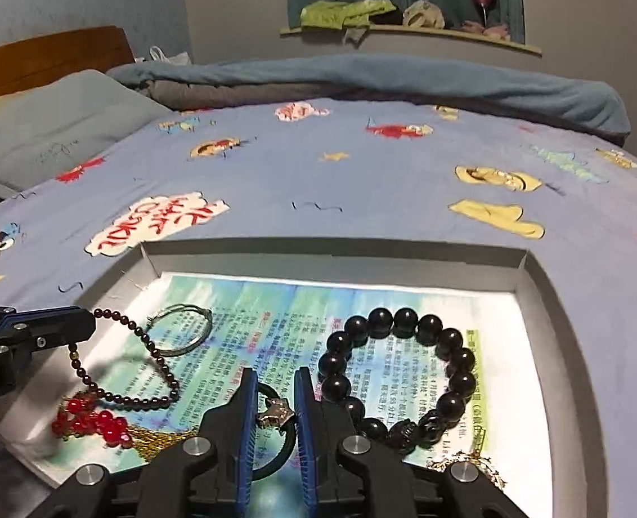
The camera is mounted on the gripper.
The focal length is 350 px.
Operator: What's the distance to pixel [340, 25] from the camera position in millimetres?
Robot: Around 1721 millimetres.
Operator: Tell me which of pixel [240, 420] and pixel [279, 68] sits nearer to the lens.
Robot: Pixel [240, 420] is closest.
Operator: what is distance of pixel [141, 381] to the camera
Report lengths in millimetres.
Robot: The camera is 175 millimetres from pixel [141, 381].
Operator: Estimate, in the real 3D scene, the distance from pixel [279, 68] to pixel [141, 381]. Report lengths in millimetres.
Robot: It's about 1069 millimetres.
Operator: is pixel [194, 19] behind pixel [298, 232] depth-wise
Robot: Yes.
Operator: So how far away from us is pixel [544, 319] in this picture in millimetres?
Robot: About 162 millimetres.
Operator: Let me check the distance from pixel [194, 19] to pixel [298, 232]. Report lengths in millimetres.
Robot: approx 2405 millimetres
Operator: Next, the distance between pixel [340, 25] and pixel [544, 319]. Report lengths in millimetres.
Robot: roughly 2108 millimetres
